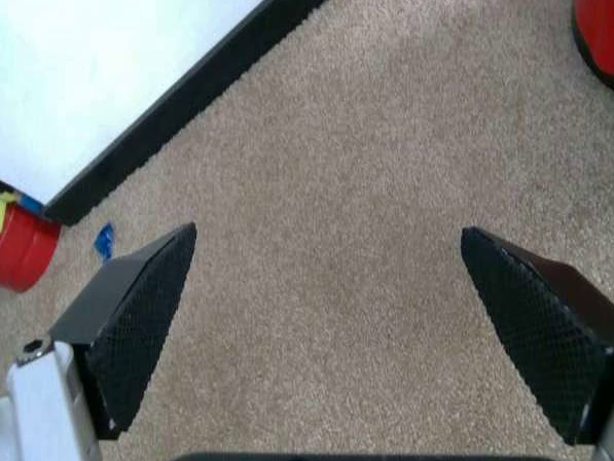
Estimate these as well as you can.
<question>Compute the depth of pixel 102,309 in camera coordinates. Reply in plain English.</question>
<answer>Pixel 102,309 appears at a camera distance of 3.1 in.</answer>
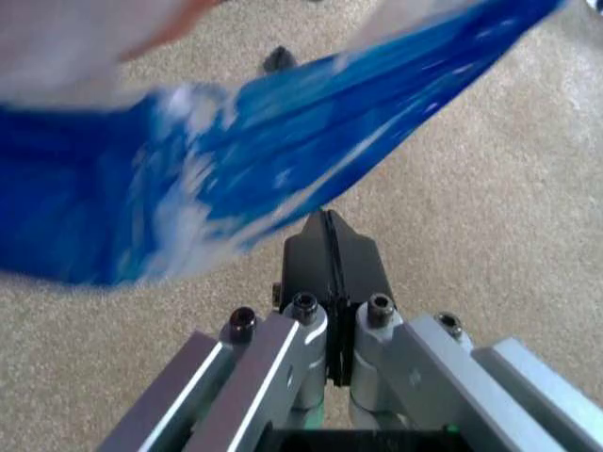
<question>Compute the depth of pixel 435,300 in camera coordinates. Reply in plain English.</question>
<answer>Pixel 435,300 appears at a camera distance of 13.9 in.</answer>
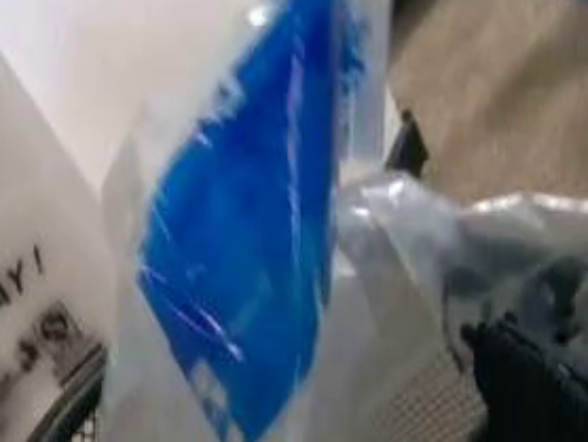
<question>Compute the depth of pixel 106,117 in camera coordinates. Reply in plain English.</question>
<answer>Pixel 106,117 appears at a camera distance of 20.1 in.</answer>
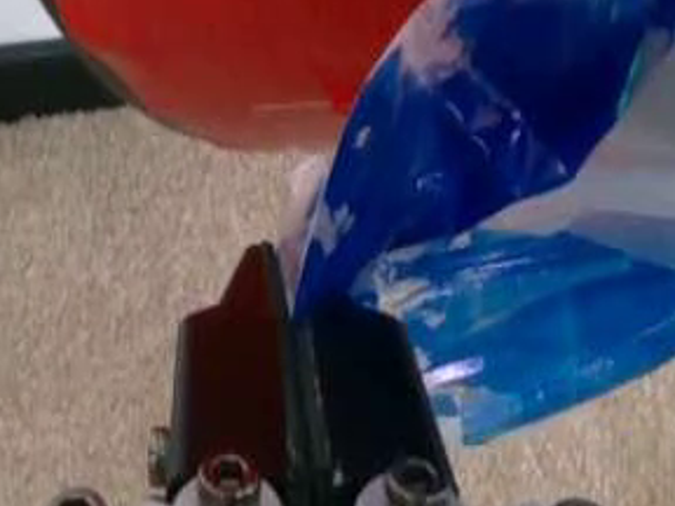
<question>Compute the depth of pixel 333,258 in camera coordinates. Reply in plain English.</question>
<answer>Pixel 333,258 appears at a camera distance of 4.7 in.</answer>
